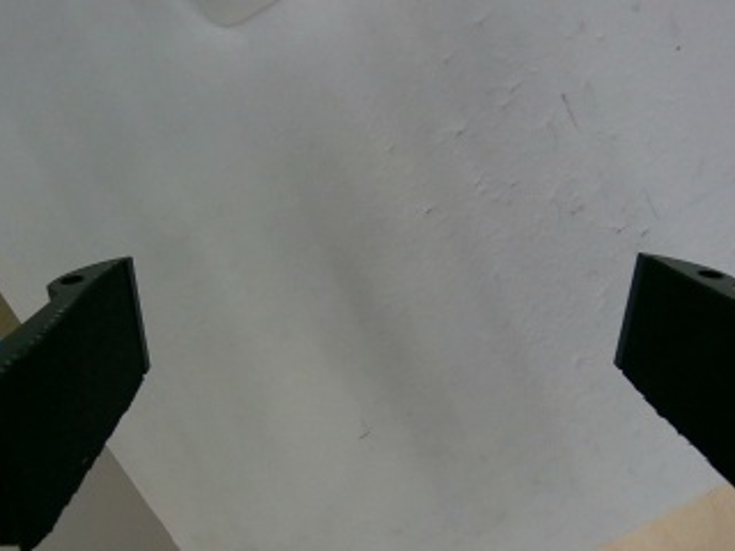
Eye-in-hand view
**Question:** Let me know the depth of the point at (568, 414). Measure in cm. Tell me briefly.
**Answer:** The scene depth at the point at (568, 414) is 22.0cm.

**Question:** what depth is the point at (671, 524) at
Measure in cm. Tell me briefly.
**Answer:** The scene depth at the point at (671, 524) is 23.1cm.

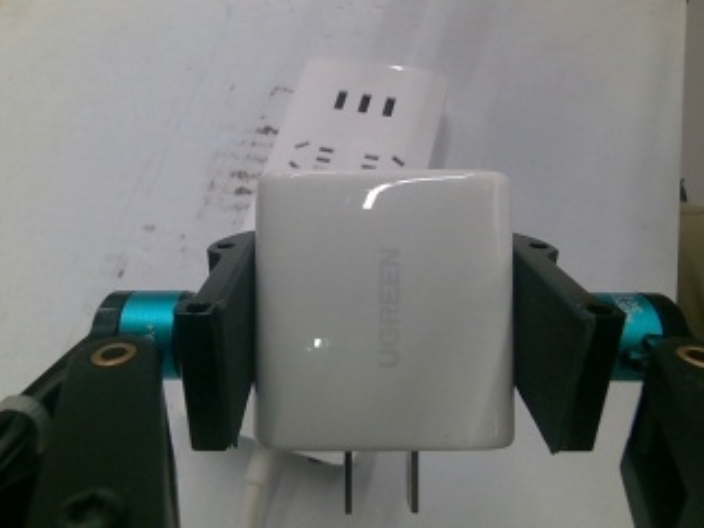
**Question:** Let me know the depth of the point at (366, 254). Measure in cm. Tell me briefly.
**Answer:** The scene depth at the point at (366, 254) is 7.7cm.

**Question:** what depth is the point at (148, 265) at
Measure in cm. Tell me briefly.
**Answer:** The scene depth at the point at (148, 265) is 27.6cm.

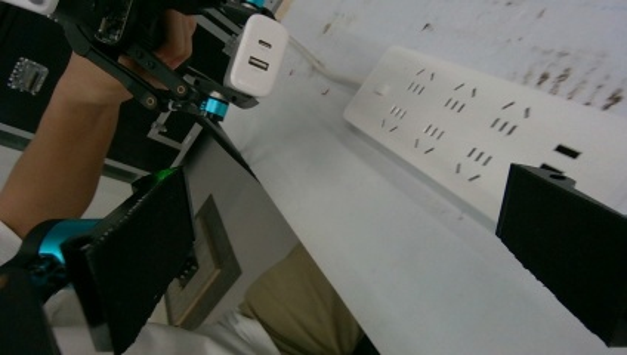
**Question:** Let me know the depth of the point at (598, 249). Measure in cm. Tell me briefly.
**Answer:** The scene depth at the point at (598, 249) is 6.8cm.

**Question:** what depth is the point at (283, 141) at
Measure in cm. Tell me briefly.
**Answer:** The scene depth at the point at (283, 141) is 42.7cm.

